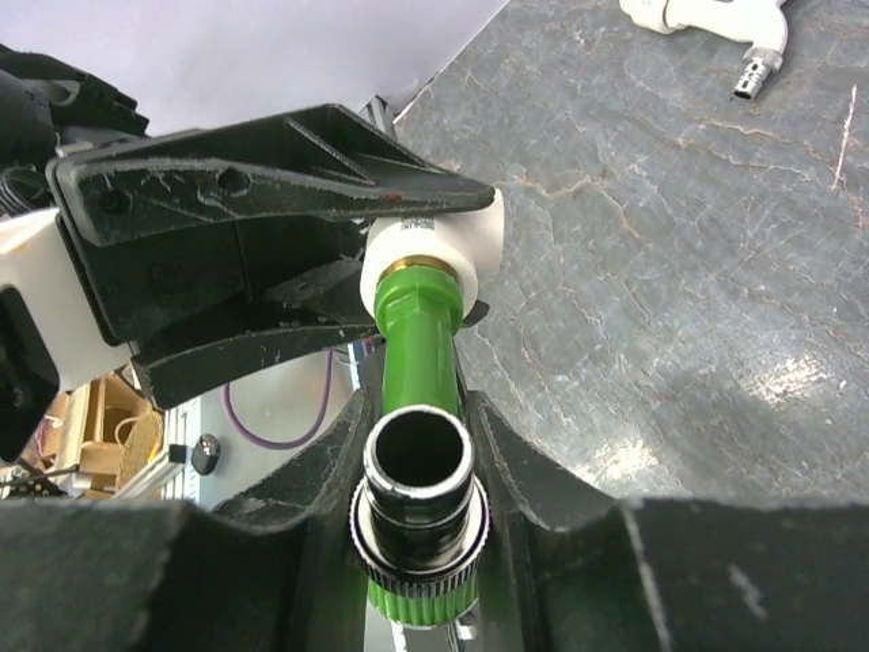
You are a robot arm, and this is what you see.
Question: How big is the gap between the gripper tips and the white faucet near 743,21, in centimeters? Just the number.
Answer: 37.5

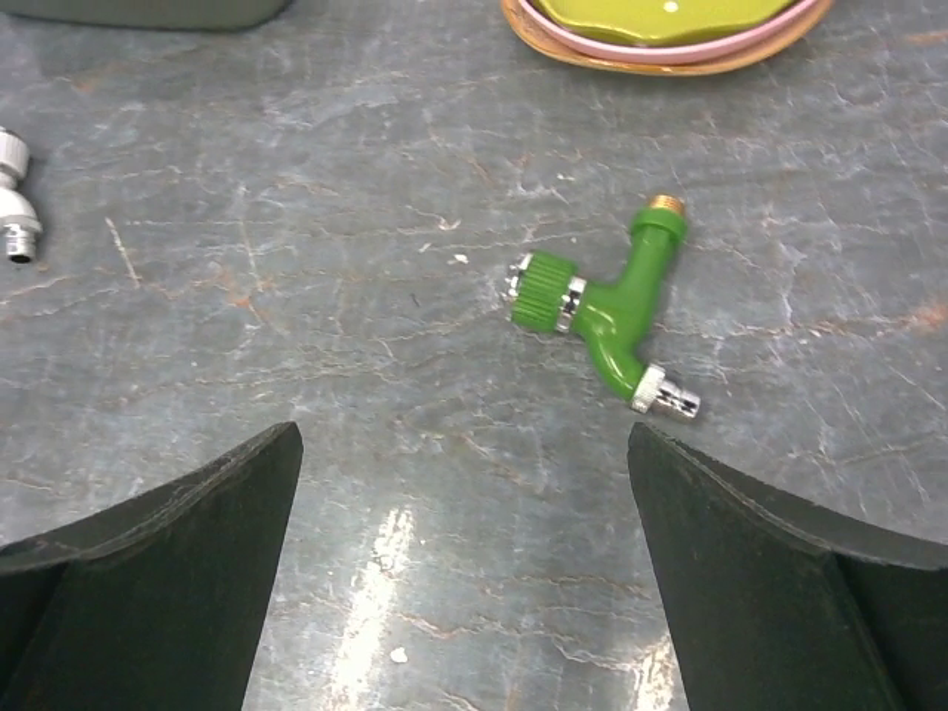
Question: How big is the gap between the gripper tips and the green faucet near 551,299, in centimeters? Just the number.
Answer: 13.5

